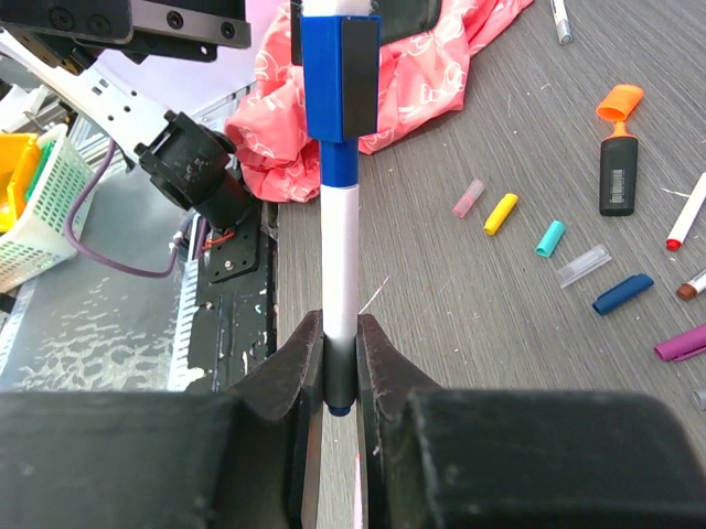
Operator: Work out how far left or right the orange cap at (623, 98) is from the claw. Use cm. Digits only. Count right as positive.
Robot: 25.3
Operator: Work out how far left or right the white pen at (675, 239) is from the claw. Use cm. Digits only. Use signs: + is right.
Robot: 24.4
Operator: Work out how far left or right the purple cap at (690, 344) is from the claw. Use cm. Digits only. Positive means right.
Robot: 22.4
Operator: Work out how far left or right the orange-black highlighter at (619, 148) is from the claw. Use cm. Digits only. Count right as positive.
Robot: 23.3
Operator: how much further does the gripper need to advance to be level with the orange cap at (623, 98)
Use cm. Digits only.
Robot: 28.6
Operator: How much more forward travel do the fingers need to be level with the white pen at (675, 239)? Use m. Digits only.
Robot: 0.137
